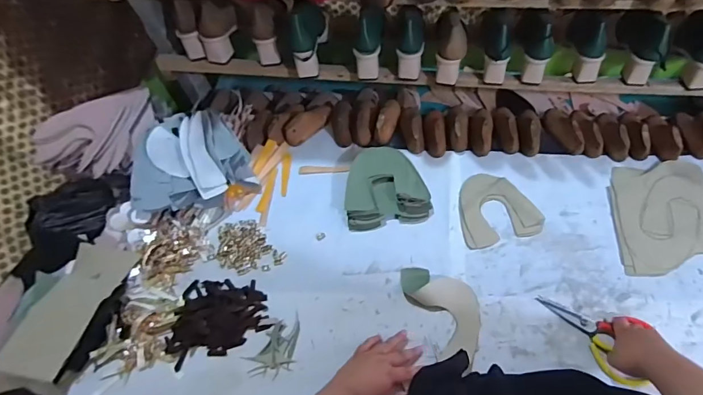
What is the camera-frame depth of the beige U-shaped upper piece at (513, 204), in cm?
87.9
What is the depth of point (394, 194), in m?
0.86
